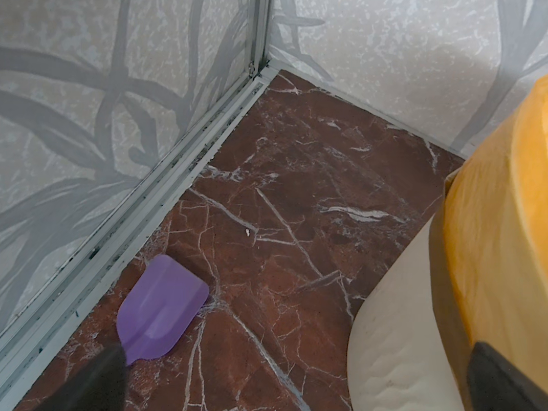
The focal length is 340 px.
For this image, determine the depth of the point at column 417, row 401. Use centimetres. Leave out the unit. 22.9
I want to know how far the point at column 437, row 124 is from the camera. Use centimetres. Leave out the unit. 56.3
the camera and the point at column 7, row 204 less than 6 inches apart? no
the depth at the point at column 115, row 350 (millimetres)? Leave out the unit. 98
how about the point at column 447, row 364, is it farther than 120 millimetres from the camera yes
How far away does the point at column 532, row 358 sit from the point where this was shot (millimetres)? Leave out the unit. 118
